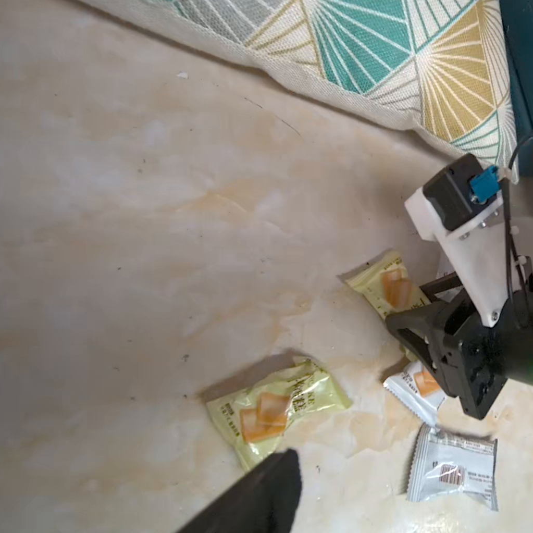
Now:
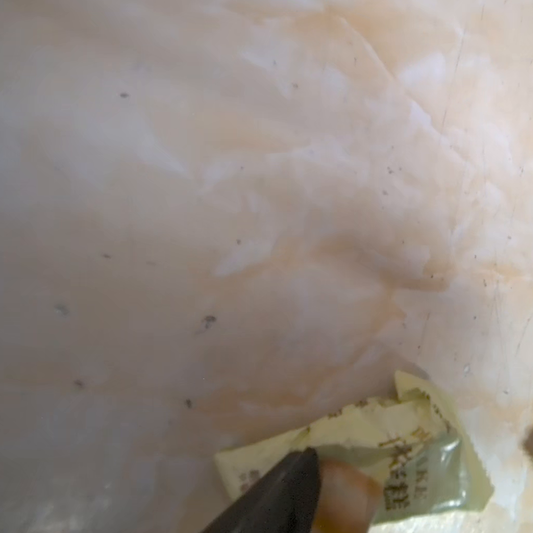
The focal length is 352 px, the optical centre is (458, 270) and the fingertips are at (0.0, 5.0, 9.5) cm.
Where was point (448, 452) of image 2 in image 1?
[323, 382]
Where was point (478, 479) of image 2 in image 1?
[343, 392]
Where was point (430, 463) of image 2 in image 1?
[313, 386]
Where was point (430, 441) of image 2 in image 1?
[313, 378]
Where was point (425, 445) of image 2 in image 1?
[310, 380]
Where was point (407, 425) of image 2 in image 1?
[299, 374]
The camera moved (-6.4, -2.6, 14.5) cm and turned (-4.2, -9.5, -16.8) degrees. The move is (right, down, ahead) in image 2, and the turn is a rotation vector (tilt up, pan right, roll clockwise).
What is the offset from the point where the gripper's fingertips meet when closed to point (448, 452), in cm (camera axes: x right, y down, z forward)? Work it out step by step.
In image 1: (323, 382)
Lens distortion: small
Corrected for the turn = (323, 382) rotated by (4.2, 9.5, 16.8) degrees = (367, 317)
Parallax in y = 317 - 452 = -135 px
Pixels from centre = 317 - 270 = 47 px
Depth = (focal length · move down - pixels from centre · move ahead) / parallax = (352 · (-2.6) - 47 · 14.5) / (-135) = (-915.2 - 681.5) / (-135) = -1596.7 / (-135) = 11.8 cm
Right of the camera ≈ -0.3 cm
Down from the camera ≈ 5.7 cm
Offset = (right, down, depth) - fingertips = (-0.3, 5.7, 11.8) - (0.0, 5.0, 9.5) = (-0.3, 0.7, 2.3) cm
Between the fingers? no
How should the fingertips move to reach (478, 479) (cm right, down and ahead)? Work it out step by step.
In image 1: (343, 392)
Lens distortion: small
Corrected for the turn = (343, 392) rotated by (4.2, 9.5, 16.8) degrees = (381, 332)
Parallax in y = 332 - 479 = -147 px
Pixels from centre = 332 - 270 = 62 px
Depth = (focal length · move down - pixels from centre · move ahead) / parallax = (352 · (-2.6) - 62 · 14.5) / (-147) = (-915.2 - 899) / (-147) = -1814.2 / (-147) = 12.3 cm
Right of the camera ≈ 0.7 cm
Down from the camera ≈ 6.8 cm
Offset = (right, down, depth) - fingertips = (0.7, 6.8, 12.3) - (0.0, 5.0, 9.5) = (0.7, 1.8, 2.8) cm
Between the fingers? no
